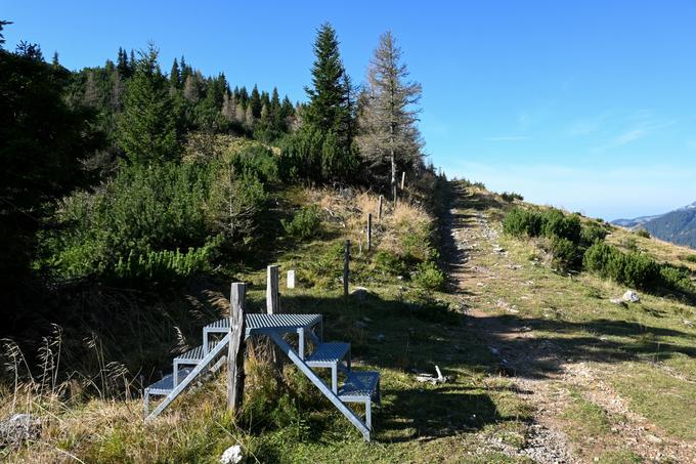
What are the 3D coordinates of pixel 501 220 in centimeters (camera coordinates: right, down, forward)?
(797, -59, 2269)

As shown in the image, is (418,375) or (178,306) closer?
(418,375)

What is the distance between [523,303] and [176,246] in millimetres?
8971

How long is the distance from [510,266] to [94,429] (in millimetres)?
12916

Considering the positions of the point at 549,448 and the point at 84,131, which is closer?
the point at 549,448

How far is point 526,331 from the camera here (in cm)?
852

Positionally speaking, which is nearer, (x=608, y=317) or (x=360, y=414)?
(x=360, y=414)

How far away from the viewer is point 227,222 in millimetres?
13258

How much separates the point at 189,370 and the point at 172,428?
2.47ft

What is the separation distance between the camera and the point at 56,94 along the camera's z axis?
633cm

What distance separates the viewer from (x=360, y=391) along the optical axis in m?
4.14

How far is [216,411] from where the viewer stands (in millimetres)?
4090

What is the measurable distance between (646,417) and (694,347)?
172 inches

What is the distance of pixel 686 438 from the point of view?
4.39 meters

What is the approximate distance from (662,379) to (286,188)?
15.0m

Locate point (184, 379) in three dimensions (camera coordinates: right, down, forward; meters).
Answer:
(-1.48, 1.34, 3.95)

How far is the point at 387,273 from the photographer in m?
12.4

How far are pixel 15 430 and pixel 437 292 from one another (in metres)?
9.24

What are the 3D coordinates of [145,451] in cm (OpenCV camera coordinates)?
(-162, 175, 348)

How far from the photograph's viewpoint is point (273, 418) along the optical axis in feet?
13.7

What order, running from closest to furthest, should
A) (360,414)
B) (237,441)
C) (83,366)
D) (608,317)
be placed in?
(237,441) < (360,414) < (83,366) < (608,317)

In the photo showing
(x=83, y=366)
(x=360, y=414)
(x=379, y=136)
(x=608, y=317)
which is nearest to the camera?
(x=360, y=414)

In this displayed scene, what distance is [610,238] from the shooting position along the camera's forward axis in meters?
22.6
